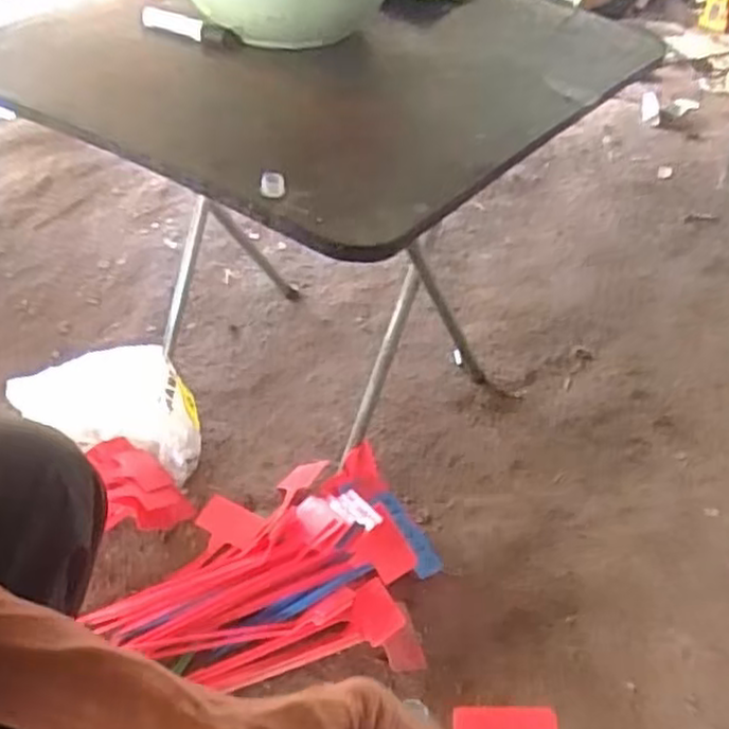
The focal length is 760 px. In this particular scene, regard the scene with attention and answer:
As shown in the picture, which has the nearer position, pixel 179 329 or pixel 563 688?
pixel 563 688

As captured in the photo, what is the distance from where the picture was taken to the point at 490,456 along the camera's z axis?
3.605 feet

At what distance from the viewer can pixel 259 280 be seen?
4.654 ft

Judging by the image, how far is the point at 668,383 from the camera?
125.0 cm

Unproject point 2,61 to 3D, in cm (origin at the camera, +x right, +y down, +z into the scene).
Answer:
(-37.2, -29.6, 84.7)

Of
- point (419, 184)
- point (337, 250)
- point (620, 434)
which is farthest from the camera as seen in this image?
point (620, 434)

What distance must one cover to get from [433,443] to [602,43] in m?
0.505

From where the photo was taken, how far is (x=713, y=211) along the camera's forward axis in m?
1.645

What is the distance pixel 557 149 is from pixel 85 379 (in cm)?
121.6

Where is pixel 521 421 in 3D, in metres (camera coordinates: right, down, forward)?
(0.235, 0.095, 1.156)

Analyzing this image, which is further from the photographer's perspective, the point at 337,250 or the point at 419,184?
the point at 419,184

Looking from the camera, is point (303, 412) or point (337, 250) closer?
point (337, 250)

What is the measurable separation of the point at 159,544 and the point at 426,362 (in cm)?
52.9

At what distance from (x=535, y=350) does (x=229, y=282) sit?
56.1cm

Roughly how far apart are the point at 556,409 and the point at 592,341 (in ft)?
0.623

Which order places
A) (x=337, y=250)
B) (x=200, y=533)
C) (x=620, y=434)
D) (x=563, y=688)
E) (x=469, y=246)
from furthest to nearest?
(x=469, y=246)
(x=620, y=434)
(x=200, y=533)
(x=563, y=688)
(x=337, y=250)

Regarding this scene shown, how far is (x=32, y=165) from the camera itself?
1770 millimetres

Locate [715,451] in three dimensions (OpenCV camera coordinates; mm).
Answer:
(513, 138, 1133)

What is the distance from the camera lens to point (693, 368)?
1.280m

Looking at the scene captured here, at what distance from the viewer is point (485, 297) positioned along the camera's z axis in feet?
4.611

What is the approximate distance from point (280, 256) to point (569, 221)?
0.575 m

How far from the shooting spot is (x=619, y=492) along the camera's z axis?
1.058m

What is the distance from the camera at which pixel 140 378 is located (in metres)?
1.026
